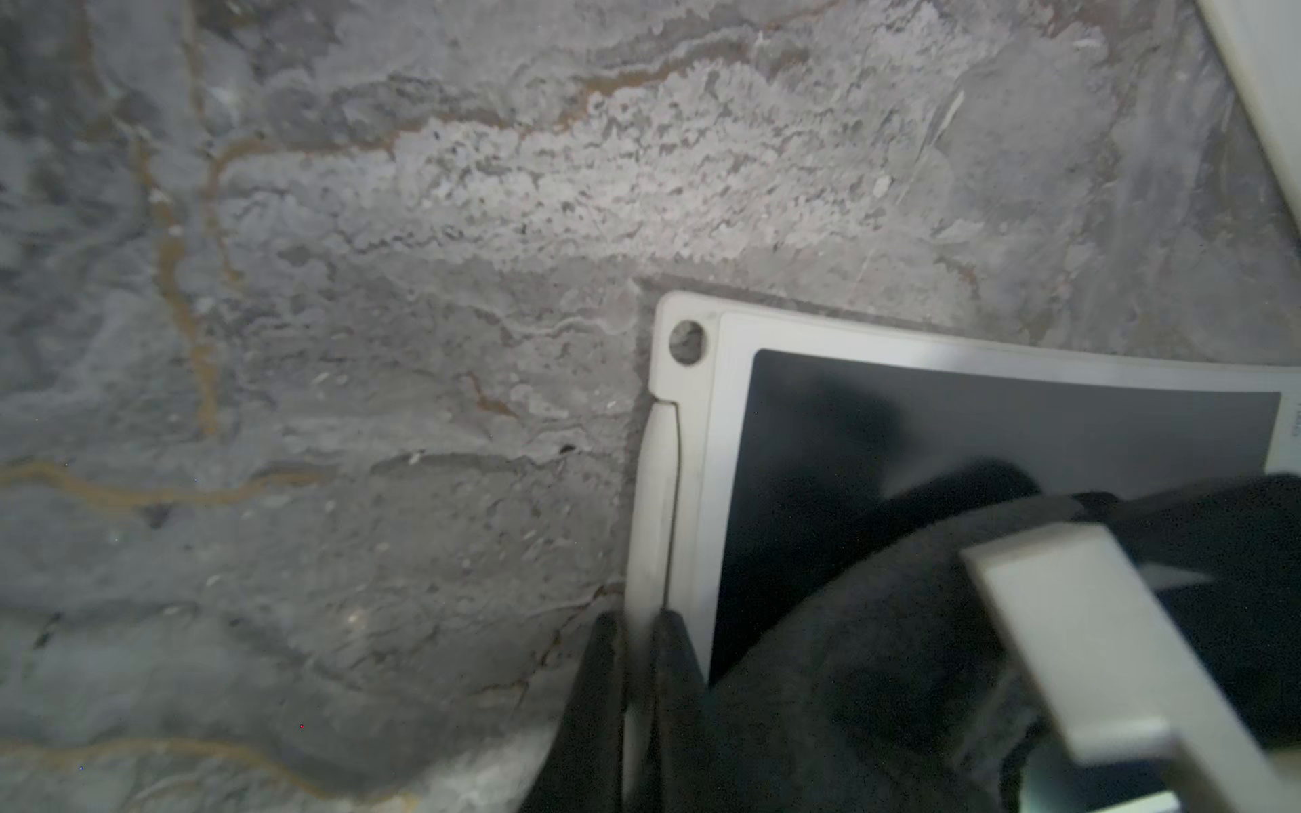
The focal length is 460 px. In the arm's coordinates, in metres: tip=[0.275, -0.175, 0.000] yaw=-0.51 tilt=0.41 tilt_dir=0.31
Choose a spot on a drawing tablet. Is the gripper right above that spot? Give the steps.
Drawing tablet: at (985, 429)
Spot straight below the gripper: (644, 647)
Offset right in the picture ≈ 0.082 m
Offset up in the picture ≈ 0.039 m
Picture right, in the arm's axes = (cos(yaw), sin(yaw)) = (cos(-0.51), sin(-0.51)) = (0.873, -0.488)
Picture up, in the arm's axes = (-sin(yaw), cos(yaw)) = (0.488, 0.873)
Move = offset right × picture right + offset up × picture up = 0.082 × (0.873, -0.488) + 0.039 × (0.488, 0.873) = (0.091, -0.006) m
New position = tip + move = (0.275, -0.175) + (0.091, -0.006) = (0.366, -0.181) m
Distance to move = √(0.091² + (-0.006)²) = 0.091 m
Lined up (within 0.02 m)? 0.091 ≥ 0.02, so no
